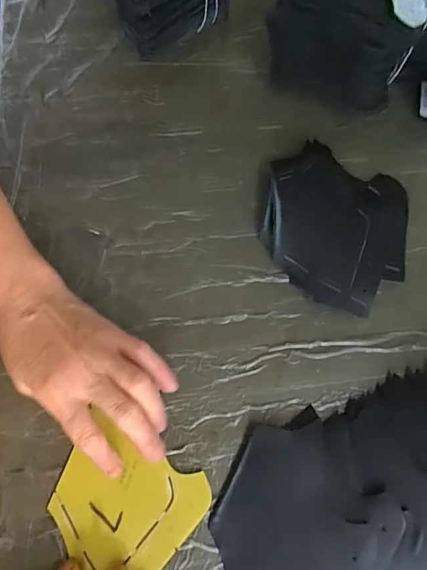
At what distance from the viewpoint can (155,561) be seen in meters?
0.261

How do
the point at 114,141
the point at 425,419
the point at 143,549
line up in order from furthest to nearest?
the point at 114,141 → the point at 425,419 → the point at 143,549

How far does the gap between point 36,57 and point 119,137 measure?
0.130 meters

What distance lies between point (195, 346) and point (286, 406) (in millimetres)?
84

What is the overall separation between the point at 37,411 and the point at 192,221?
0.659 feet

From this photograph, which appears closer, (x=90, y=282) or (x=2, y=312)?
(x=2, y=312)

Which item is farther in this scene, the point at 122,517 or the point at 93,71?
the point at 93,71

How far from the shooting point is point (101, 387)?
0.818ft

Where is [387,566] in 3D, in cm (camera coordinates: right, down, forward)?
(11.5, 18.7, 26.4)

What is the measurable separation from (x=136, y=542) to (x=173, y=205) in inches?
10.46

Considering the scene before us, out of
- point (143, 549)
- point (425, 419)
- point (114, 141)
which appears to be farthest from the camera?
point (114, 141)

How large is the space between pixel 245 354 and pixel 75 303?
0.139m

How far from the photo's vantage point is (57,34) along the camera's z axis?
410 mm

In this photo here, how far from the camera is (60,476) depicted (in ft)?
0.887

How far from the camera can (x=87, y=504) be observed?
26.6 centimetres

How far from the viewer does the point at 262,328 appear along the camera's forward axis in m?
0.327

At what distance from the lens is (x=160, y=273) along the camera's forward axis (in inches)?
13.14

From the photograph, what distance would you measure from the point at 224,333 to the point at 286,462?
4.16 inches

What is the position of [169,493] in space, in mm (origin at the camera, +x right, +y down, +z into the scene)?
(-32, 148, 276)

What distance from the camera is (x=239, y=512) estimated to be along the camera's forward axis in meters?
0.273

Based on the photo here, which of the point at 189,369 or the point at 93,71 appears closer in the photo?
the point at 189,369

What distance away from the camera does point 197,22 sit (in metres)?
0.407

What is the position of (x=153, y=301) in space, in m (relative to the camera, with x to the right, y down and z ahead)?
(-0.050, 0.013, 0.325)
